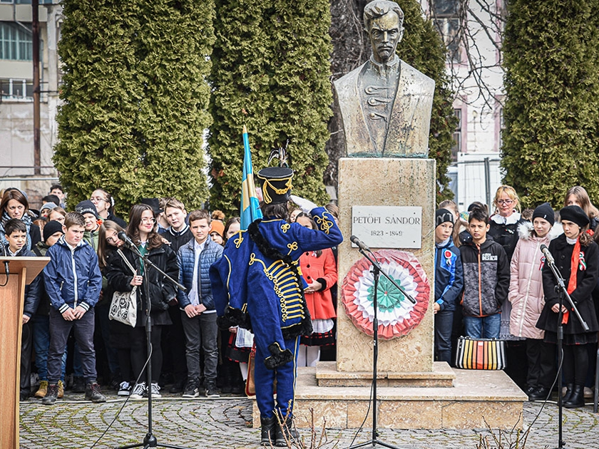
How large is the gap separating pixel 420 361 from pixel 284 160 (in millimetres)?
5720

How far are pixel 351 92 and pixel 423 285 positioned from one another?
1.67 metres

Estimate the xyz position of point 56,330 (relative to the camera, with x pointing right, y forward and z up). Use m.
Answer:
(-2.20, 8.21, -0.96)

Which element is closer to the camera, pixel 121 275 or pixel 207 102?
pixel 121 275

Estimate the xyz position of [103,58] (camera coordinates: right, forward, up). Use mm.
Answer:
(-2482, 11493, 2103)

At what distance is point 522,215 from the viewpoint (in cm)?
1003

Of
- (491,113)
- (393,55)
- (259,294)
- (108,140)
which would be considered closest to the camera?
(259,294)

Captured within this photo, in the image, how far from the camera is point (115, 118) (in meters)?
11.6

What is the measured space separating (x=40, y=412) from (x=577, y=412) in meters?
4.56

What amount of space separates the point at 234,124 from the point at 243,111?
8.5 inches

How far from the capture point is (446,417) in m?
6.94

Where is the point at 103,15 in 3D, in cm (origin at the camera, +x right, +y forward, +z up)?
(-249, 1148, 265)

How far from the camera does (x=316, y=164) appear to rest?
13.1 metres

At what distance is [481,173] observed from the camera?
1788 cm

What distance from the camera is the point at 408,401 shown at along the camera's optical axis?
6.95m

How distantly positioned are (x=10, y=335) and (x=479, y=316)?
15.2 ft

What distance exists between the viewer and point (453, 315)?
28.4 feet

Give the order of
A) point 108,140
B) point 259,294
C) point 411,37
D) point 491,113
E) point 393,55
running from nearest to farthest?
point 259,294
point 393,55
point 108,140
point 411,37
point 491,113

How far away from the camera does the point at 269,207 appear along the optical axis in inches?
249

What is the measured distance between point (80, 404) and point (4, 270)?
3141 millimetres

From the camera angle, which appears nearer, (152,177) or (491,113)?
(152,177)

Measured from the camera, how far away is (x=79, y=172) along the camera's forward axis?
11.5 metres

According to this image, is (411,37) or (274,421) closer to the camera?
(274,421)
